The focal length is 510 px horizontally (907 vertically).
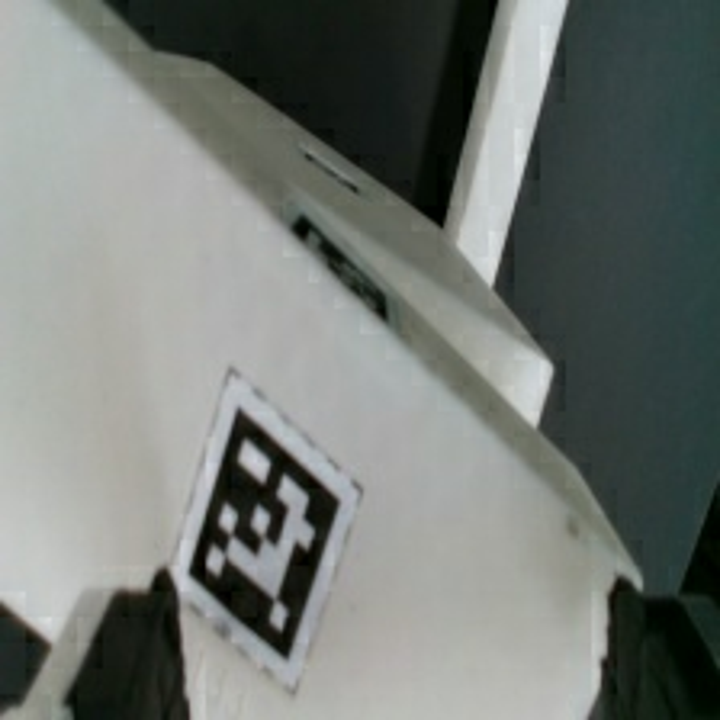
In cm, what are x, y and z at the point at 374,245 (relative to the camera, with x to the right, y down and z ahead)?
(0.2, -1.4, 11.7)

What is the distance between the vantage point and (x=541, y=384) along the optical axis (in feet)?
0.408

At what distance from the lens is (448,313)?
0.118m

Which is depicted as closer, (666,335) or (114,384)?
(114,384)

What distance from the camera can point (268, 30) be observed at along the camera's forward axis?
237 millimetres

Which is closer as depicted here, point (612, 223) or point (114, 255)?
point (114, 255)

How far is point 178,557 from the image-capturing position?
0.285 feet

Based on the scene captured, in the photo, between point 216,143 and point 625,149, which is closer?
point 216,143

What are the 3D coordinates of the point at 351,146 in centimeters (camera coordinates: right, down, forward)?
(-0.6, -5.7, 24.8)

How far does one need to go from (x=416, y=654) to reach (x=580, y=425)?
0.714 feet

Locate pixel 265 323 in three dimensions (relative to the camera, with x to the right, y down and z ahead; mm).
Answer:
(-16, -3, 81)

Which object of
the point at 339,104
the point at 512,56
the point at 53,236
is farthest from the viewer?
the point at 339,104

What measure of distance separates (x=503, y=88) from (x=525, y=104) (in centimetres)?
1.1

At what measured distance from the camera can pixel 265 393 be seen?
0.272ft

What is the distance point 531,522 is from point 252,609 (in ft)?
0.159

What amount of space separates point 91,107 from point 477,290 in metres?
0.104

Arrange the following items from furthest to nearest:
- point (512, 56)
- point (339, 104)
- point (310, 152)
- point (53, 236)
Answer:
point (339, 104) → point (512, 56) → point (310, 152) → point (53, 236)

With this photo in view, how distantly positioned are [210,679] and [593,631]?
2.63 inches

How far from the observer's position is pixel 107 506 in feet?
0.282

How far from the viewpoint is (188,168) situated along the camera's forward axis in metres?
0.078

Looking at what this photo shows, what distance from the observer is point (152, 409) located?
0.084 m

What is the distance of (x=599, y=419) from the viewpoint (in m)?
0.278

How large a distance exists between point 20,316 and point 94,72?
26mm
